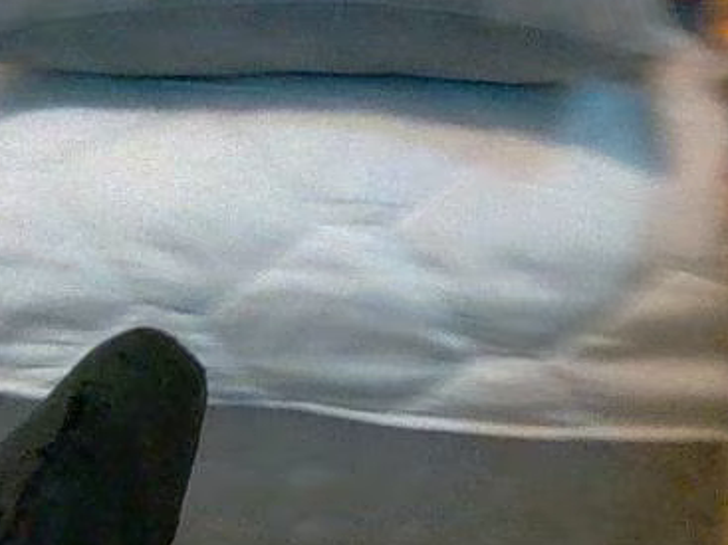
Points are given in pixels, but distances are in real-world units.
Between the point at column 46, row 143 and the point at column 100, row 149, the distance is 3.0 cm.
The depth of the point at column 246, row 363 is 39.7 cm.
The actual distance between the point at column 675, row 117 and the point at column 260, row 197 is close to 21.8 cm.
Of the point at column 153, row 337 and the point at column 675, row 117, the one farther from the camera is the point at column 675, row 117.
